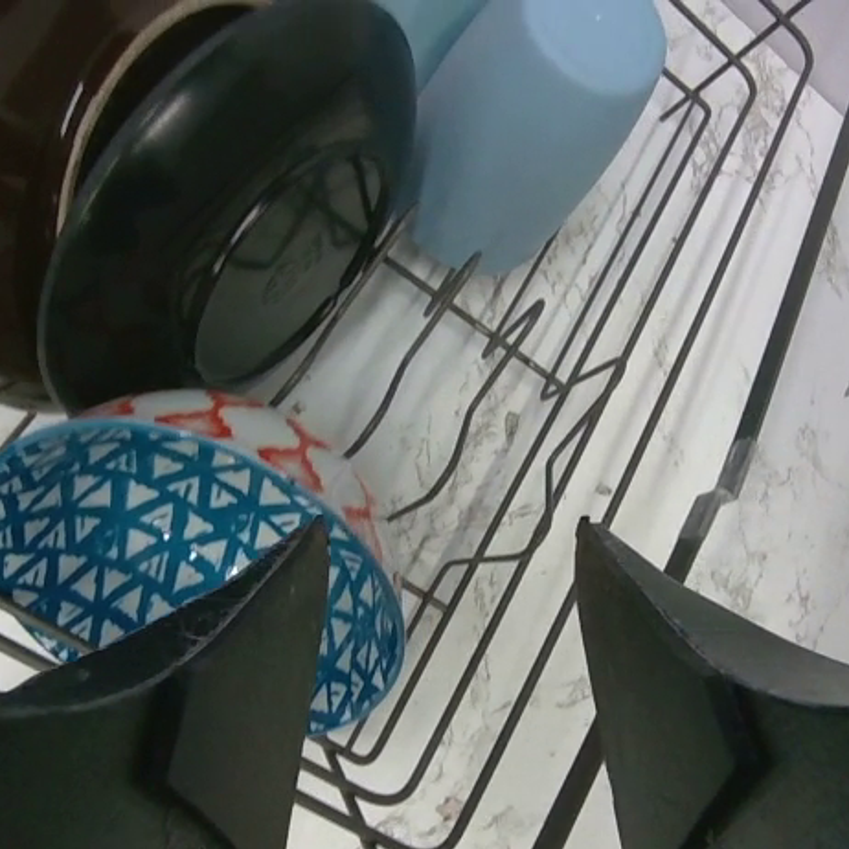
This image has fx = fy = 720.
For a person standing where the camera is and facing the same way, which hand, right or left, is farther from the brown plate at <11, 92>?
Right
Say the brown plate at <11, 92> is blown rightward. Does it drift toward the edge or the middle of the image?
The middle
